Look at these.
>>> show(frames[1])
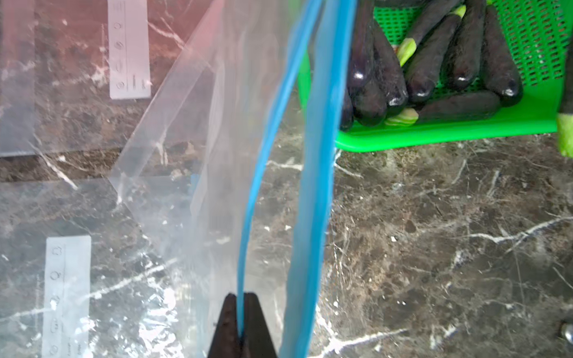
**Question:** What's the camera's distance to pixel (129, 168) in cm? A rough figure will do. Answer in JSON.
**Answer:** {"estimate_cm": 33}

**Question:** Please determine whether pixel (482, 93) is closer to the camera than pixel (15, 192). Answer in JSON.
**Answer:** {"estimate": false}

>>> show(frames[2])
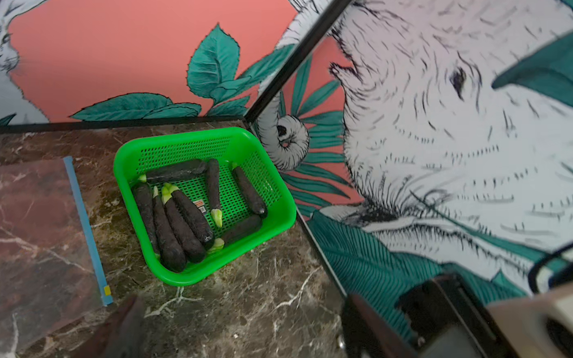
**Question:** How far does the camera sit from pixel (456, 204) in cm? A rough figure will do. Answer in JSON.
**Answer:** {"estimate_cm": 66}

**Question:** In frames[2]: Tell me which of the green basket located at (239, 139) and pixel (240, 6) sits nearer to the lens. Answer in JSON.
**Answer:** {"estimate": "pixel (240, 6)"}

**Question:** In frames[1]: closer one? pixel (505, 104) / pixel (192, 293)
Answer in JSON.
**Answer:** {"estimate": "pixel (192, 293)"}

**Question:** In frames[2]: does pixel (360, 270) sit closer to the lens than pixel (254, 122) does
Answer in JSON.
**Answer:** {"estimate": true}

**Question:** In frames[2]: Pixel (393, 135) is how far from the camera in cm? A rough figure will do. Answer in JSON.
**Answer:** {"estimate_cm": 71}

